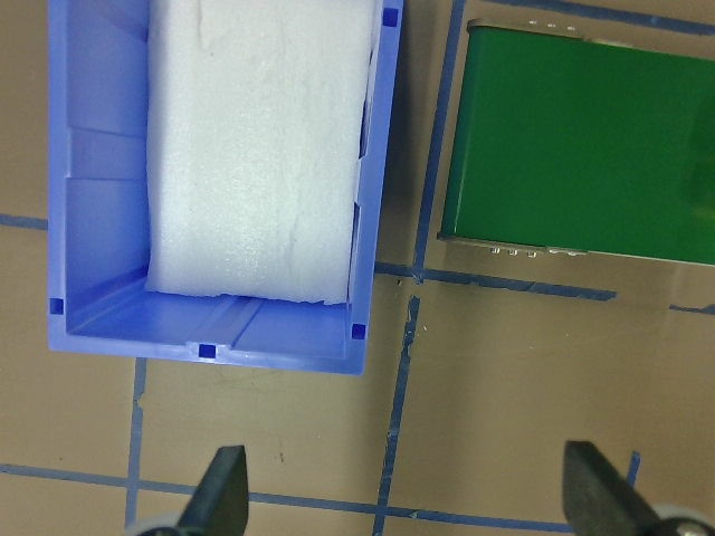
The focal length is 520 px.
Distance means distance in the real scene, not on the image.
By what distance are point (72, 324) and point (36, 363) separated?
0.186 m

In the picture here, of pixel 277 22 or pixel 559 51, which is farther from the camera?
pixel 277 22

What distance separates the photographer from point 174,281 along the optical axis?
42.5 centimetres

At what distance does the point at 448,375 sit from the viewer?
1.583 feet

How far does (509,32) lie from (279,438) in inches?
15.46

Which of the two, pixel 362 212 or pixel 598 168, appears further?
pixel 598 168

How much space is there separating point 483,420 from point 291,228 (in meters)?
0.257

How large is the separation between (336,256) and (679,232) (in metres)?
0.264

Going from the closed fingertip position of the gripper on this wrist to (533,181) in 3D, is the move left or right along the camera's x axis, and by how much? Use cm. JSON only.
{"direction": "right", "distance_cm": 11.5}

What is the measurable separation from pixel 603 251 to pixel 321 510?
351 millimetres

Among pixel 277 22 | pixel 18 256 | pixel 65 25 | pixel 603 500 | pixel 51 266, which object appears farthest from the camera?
pixel 18 256

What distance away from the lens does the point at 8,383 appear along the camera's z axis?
473mm

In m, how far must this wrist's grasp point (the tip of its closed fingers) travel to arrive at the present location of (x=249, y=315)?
0.254

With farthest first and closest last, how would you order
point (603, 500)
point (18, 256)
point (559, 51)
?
point (18, 256), point (559, 51), point (603, 500)

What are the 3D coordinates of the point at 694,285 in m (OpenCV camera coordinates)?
(0.307, 0.014, 0.475)

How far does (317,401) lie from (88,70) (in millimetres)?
322

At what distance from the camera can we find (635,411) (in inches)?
19.51

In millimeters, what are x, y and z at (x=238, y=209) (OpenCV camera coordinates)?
(-98, -49, 417)

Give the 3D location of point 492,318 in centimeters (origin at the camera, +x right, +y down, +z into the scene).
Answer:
(12.0, 4.5, 47.4)

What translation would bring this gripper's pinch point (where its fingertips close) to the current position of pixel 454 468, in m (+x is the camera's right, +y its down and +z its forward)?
(0.078, 0.134, 0.339)

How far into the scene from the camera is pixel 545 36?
14.33 inches

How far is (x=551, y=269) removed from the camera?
1.535 feet

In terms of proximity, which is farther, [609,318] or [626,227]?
[609,318]

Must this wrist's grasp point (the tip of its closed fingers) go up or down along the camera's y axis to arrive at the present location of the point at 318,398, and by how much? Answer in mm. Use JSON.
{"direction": "down", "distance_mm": 62}

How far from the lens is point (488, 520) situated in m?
0.509

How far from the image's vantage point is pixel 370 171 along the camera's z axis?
12.30 inches

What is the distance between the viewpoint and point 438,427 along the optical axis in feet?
1.611
